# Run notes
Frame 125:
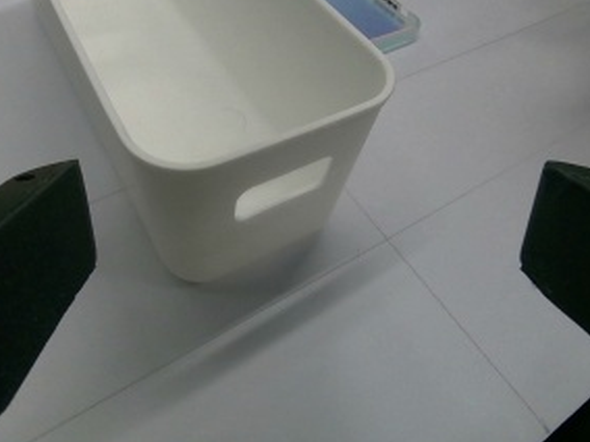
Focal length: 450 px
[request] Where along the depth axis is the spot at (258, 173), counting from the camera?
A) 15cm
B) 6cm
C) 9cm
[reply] A)
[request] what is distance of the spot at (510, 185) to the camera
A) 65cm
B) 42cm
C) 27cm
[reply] C)
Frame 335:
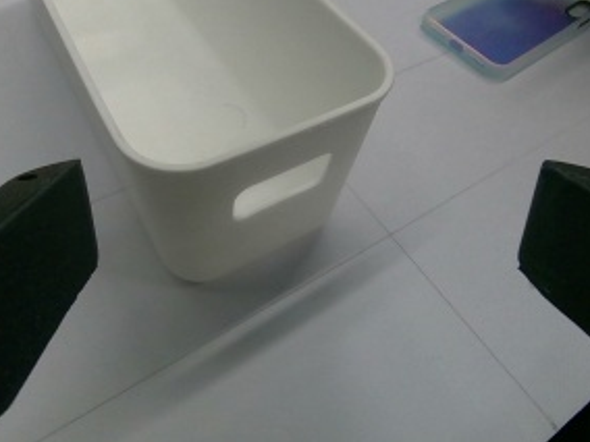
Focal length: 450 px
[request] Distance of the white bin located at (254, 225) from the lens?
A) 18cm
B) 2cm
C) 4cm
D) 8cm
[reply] A)
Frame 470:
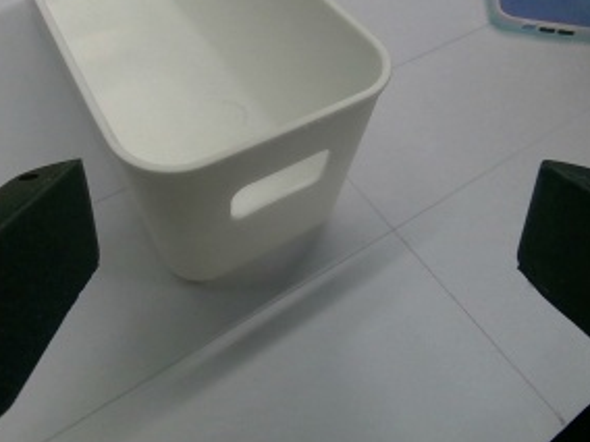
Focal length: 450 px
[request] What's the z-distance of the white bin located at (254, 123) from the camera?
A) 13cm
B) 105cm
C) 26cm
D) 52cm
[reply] C)
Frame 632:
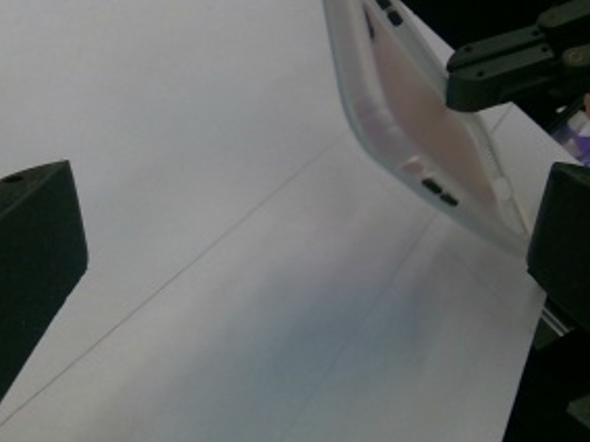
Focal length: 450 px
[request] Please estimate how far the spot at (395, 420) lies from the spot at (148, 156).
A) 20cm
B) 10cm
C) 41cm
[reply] A)
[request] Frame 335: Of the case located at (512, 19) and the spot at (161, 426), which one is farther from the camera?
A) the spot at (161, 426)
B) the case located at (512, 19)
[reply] B)
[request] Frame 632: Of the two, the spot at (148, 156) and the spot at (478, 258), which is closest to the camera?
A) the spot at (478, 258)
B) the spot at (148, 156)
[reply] B)
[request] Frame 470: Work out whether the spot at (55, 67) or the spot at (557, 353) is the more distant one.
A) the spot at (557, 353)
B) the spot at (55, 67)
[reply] B)
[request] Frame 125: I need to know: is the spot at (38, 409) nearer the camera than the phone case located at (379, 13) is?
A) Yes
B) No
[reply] A)
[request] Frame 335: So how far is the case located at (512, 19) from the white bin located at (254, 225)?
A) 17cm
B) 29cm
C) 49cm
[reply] B)
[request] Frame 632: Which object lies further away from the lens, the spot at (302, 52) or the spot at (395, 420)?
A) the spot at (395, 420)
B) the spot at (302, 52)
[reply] B)
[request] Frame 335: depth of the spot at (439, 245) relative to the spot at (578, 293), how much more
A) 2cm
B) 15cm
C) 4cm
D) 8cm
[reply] B)
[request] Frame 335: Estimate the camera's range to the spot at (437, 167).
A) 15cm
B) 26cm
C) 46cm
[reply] B)
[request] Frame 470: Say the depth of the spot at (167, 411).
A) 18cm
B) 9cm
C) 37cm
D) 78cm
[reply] A)
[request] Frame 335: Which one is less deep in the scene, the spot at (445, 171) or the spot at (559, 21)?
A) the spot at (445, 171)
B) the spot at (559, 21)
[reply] A)
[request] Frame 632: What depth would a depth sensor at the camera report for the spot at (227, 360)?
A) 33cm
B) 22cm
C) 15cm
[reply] B)
